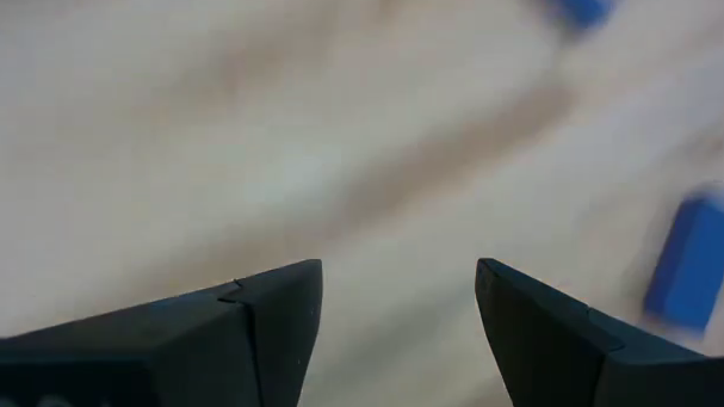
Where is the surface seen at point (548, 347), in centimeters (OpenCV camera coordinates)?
(3.5, 2.7, 7.1)

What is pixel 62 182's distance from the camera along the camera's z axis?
7.44 inches

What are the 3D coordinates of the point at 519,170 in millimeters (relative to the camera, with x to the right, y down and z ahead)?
(88, -19, 215)

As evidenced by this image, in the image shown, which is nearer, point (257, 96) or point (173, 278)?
point (173, 278)

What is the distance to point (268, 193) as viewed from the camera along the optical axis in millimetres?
198

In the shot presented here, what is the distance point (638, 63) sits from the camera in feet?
0.775

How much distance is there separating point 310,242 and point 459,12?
6.33 inches

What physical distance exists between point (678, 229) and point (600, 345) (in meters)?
0.200

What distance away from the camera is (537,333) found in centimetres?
7.5

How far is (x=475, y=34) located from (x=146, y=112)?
0.616ft

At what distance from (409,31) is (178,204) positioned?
158mm

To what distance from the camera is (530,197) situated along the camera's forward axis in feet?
0.698

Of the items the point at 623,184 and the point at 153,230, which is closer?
the point at 153,230

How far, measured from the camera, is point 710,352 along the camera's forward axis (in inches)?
8.16

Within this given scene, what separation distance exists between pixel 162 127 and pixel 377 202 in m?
0.117

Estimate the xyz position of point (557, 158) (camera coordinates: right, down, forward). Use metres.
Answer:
(0.111, -0.026, 0.219)

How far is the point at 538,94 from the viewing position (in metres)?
0.225

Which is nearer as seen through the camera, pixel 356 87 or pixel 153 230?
pixel 153 230

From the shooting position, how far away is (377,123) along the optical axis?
211 millimetres

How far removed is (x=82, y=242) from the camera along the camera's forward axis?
0.185m
